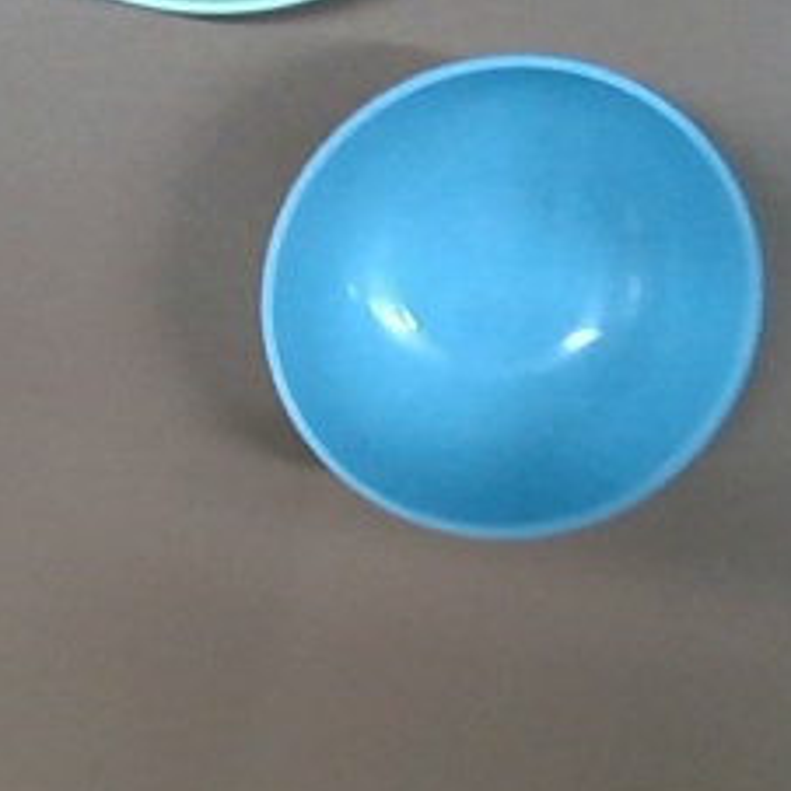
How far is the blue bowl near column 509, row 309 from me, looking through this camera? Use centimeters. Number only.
41.5
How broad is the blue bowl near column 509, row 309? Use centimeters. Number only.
13.6
